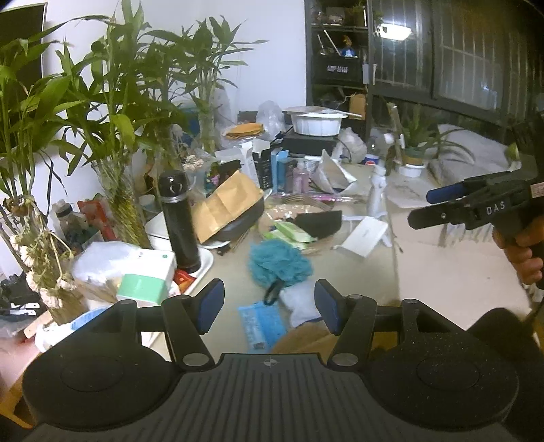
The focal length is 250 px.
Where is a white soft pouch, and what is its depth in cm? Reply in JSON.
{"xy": [299, 304], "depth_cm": 45.9}
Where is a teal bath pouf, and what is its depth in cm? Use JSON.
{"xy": [279, 264], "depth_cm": 48.6}
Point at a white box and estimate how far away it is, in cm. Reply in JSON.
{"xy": [366, 233], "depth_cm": 66.1}
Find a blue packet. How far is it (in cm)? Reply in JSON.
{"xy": [260, 325], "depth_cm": 44.4}
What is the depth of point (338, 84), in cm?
127.4
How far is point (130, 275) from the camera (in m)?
0.440
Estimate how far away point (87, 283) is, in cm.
42.5
